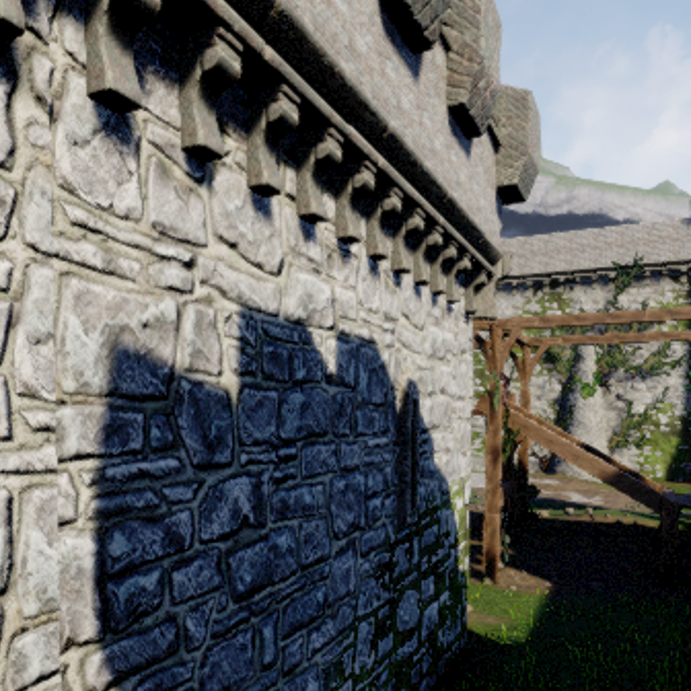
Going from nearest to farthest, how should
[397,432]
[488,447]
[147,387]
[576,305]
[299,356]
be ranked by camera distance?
[147,387]
[299,356]
[397,432]
[488,447]
[576,305]

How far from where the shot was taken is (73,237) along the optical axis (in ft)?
13.9

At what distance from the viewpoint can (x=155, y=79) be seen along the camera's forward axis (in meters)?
5.15

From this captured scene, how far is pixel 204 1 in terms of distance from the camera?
16.7 ft

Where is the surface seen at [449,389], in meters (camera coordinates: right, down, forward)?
(1.94, 0.94, 12.94)

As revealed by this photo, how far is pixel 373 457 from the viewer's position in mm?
9086

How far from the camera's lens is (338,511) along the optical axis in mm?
7929

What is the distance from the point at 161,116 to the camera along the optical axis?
519 centimetres

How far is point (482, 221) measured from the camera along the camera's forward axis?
13.3 metres

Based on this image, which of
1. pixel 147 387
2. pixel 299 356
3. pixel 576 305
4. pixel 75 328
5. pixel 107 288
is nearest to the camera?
pixel 75 328

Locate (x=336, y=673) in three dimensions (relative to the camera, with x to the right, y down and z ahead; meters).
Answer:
(-0.11, 4.11, 7.70)

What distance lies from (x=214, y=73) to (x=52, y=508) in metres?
3.52

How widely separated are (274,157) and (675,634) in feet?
45.1

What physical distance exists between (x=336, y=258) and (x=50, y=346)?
4.62 metres

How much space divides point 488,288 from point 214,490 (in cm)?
1051

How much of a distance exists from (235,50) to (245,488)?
3633 mm

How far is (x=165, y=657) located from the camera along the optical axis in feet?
15.6

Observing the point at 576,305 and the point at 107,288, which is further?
the point at 576,305

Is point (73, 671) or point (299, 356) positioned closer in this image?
point (73, 671)

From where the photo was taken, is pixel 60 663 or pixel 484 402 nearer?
pixel 60 663

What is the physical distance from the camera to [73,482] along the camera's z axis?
4047mm

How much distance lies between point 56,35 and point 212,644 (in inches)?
184

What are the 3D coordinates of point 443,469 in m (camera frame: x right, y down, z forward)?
(1.80, 2.42, 12.47)
